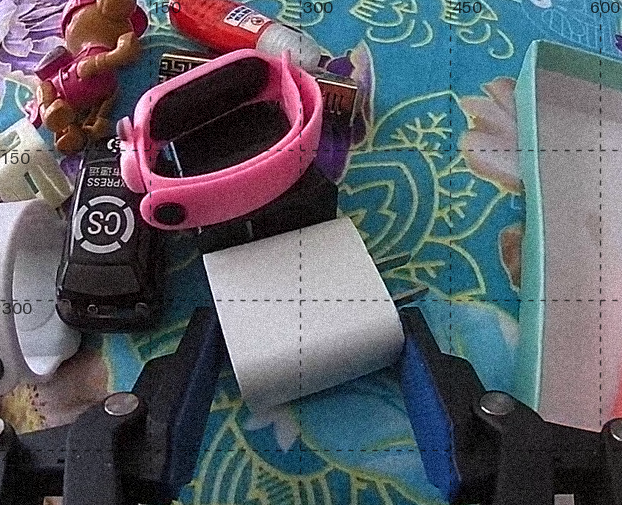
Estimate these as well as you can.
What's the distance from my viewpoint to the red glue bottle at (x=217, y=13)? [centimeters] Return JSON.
{"estimate_cm": 17}
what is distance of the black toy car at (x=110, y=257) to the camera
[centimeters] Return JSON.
{"estimate_cm": 11}
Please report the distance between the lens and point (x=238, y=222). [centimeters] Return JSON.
{"estimate_cm": 12}
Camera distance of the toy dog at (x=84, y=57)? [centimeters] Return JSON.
{"estimate_cm": 15}
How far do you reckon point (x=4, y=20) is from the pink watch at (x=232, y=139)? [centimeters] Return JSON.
{"estimate_cm": 21}
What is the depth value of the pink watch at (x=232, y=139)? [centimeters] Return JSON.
{"estimate_cm": 13}
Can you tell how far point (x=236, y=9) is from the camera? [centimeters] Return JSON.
{"estimate_cm": 17}
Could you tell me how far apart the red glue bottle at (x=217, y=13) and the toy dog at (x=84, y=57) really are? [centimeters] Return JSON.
{"estimate_cm": 6}
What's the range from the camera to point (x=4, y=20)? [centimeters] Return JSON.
{"estimate_cm": 20}
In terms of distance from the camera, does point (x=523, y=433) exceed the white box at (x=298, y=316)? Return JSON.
{"estimate": false}
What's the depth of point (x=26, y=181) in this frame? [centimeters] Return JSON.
{"estimate_cm": 13}
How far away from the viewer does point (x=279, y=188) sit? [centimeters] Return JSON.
{"estimate_cm": 12}
